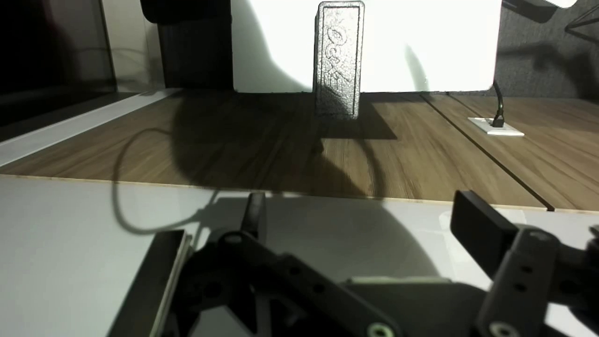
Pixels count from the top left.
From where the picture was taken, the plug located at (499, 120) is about 855 mm away.
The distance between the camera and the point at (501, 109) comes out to 859 mm.
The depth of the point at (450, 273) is 379 mm.
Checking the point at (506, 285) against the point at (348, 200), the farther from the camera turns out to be the point at (348, 200).
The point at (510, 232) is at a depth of 126 mm.
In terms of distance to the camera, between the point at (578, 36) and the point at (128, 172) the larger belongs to the point at (578, 36).
